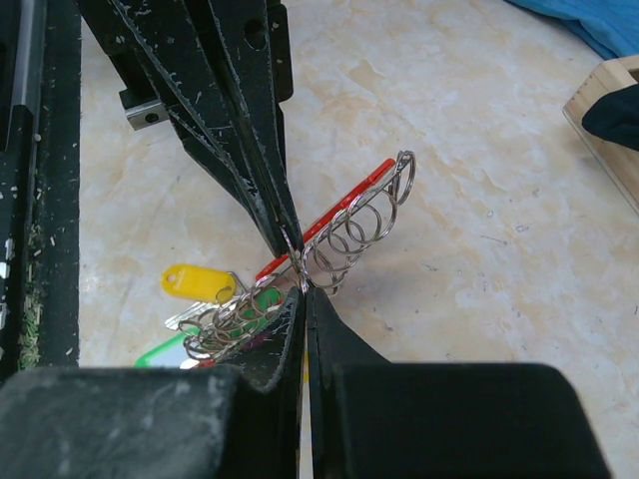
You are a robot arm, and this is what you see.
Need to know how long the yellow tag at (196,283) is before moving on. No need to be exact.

2 inches

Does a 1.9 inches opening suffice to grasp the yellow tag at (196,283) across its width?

Yes

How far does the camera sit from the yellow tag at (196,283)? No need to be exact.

10 inches

